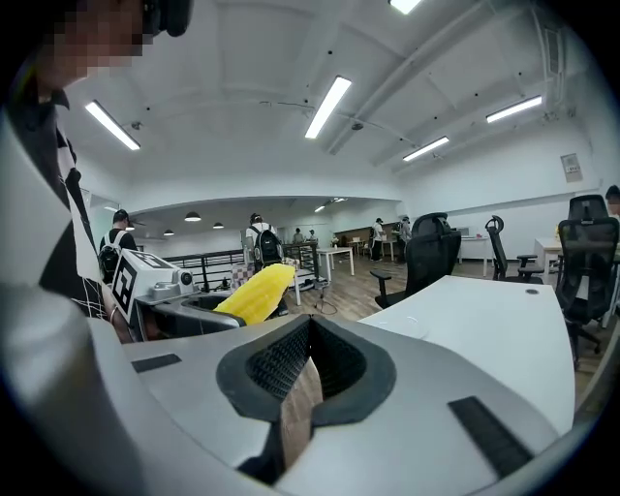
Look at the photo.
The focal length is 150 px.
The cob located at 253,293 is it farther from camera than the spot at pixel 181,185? Nope
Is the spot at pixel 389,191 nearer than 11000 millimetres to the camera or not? Yep
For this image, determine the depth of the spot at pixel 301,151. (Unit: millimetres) 3438
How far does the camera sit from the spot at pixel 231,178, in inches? 115.4
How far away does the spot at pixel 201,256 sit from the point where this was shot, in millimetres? 2852
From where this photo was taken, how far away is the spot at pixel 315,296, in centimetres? 265.5
